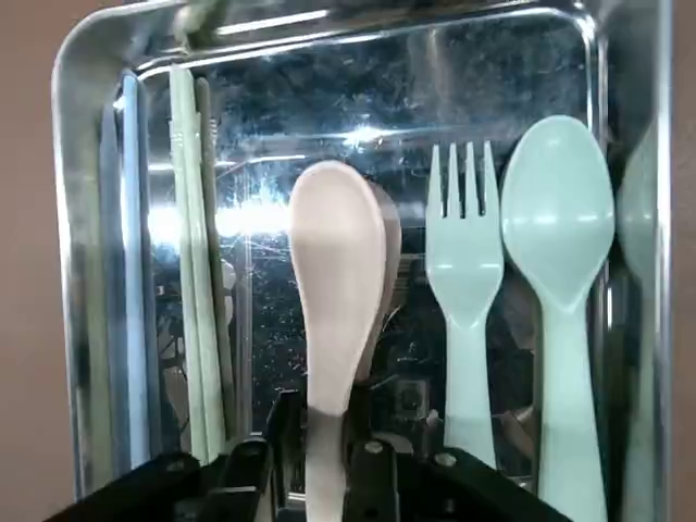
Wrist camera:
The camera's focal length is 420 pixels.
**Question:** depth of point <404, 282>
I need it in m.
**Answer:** Approximately 0.153 m.

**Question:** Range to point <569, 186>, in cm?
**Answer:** Estimated at 12.7 cm.

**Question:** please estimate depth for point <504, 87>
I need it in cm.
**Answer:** Approximately 14.1 cm.

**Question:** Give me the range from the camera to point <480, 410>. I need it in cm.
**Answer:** Depth: 13.7 cm.

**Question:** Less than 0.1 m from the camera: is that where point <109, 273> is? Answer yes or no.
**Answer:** No

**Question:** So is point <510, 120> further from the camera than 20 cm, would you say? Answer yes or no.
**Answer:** No

